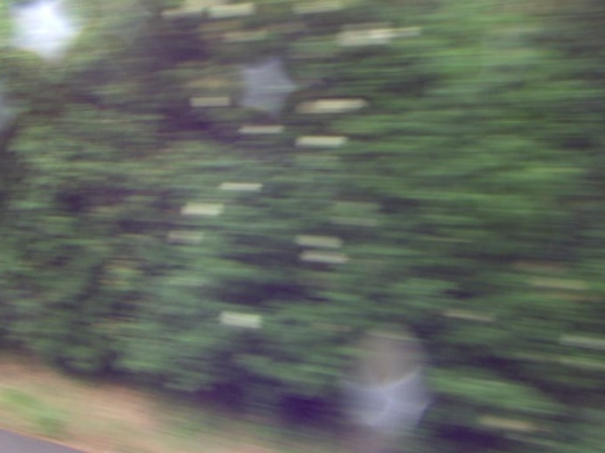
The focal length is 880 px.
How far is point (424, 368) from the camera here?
666 centimetres

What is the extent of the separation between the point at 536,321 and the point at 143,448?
344cm

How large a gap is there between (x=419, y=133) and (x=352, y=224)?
30.4 inches

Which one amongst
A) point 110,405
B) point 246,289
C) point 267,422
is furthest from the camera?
point 110,405

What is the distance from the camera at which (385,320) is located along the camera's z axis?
6708 millimetres

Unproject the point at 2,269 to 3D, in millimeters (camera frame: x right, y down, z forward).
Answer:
(-3124, 423, 8907)

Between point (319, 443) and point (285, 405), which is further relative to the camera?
point (285, 405)

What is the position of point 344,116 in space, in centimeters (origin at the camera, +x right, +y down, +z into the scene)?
(28, -75, 646)

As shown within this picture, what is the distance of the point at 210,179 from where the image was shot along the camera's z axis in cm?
744

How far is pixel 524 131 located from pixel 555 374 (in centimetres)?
166

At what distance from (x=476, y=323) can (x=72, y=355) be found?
4660mm

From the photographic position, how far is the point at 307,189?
6720 millimetres

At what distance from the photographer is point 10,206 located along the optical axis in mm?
9267

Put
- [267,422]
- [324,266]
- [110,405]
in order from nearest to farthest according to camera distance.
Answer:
[324,266] → [267,422] → [110,405]

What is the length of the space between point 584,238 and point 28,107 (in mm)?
5658

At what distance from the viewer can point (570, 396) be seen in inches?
265

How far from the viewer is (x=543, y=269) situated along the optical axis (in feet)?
20.5

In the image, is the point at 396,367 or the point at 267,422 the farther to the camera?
the point at 267,422

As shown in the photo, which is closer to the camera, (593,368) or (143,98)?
(593,368)

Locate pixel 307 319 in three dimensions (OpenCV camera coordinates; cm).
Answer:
(4, 71, 689)

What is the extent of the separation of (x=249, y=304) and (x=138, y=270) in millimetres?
1888

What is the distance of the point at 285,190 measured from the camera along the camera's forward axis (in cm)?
692

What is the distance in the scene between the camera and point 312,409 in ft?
26.5
